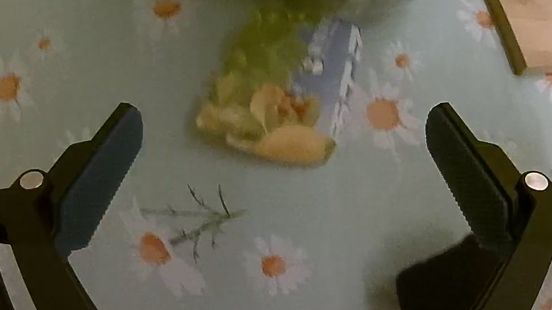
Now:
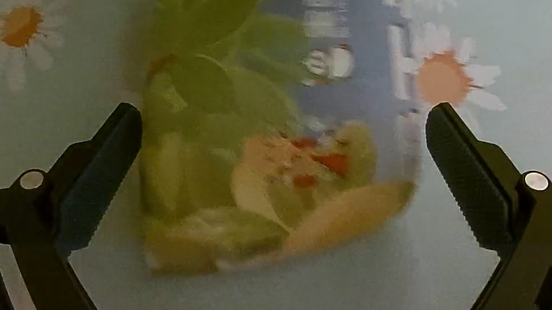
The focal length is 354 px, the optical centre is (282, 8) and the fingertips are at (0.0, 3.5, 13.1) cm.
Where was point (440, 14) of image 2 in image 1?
[398, 81]
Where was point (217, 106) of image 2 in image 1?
[259, 66]
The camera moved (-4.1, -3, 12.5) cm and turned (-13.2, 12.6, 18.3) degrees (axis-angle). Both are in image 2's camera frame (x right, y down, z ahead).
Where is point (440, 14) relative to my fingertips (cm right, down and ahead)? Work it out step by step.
In image 1: (398, 81)
Lens distortion: large, but it has little effect on this depth
Corrected for the turn = (398, 81) rotated by (13.2, -12.6, -18.3) degrees = (320, -28)
Shift in x = 320 − 440 = -120 px
Pixels from centre = 320 − 282 = 38 px
Depth = (focal length × move right − pixels from centre × move ahead) ÷ shift = (354 × (-4.1) − 38 × 12.5) ÷ (-120) = (-1451.4 − 475) ÷ (-120) = -1926.4 ÷ (-120) = 16.1 cm
Right of the camera ≈ 7.7 cm
Down from the camera ≈ 0.3 cm
From the fingertips = (right, down, depth) − fingertips = (7.7, 0.3, 16.1) − (0.0, 3.5, 13.1) = (7.7, -3.2, 3.0) cm
Between the fingers? no
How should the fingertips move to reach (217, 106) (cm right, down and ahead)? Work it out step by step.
In image 1: (259, 66)
Lens distortion: small
Corrected for the turn = (259, 66) rotated by (13.2, -12.6, -18.3) degrees = (187, 3)
Shift in y = 3 − 106 = -103 px
Pixels from centre = 3 − 8 = -5 px
Depth = (focal length × move down − pixels from centre × move ahead) ÷ shift = (354 × (-3) − (-5) × 12.5) ÷ (-103) = (-1062 − (-62.5)) ÷ (-103) = -999.5 ÷ (-103) = 9.7 cm
Right of the camera ≈ -1.9 cm
Down from the camera ≈ 2.8 cm
From the fingertips = (right, down, depth) − fingertips = (-1.9, 2.8, 9.7) − (0.0, 3.5, 13.1) = (-1.9, -0.7, -3.4) cm
Between the fingers? maybe
